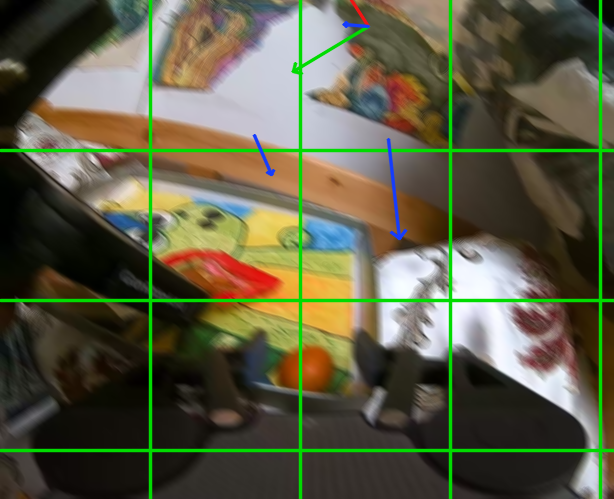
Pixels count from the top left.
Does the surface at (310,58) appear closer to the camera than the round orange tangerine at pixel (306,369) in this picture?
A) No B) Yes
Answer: A) No
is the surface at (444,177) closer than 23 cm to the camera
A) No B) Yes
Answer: A) No
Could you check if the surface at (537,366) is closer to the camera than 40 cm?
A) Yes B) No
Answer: A) Yes
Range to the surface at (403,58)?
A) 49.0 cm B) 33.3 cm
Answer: B) 33.3 cm
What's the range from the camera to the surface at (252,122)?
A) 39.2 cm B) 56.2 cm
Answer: A) 39.2 cm
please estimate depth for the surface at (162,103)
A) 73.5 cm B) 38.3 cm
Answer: B) 38.3 cm
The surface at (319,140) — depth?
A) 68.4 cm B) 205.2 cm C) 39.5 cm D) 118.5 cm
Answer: C) 39.5 cm
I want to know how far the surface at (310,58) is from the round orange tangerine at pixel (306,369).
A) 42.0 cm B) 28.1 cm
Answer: A) 42.0 cm
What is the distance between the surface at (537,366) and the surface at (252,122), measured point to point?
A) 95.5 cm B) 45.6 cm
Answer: B) 45.6 cm
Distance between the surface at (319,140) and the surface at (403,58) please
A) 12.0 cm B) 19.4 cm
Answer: B) 19.4 cm
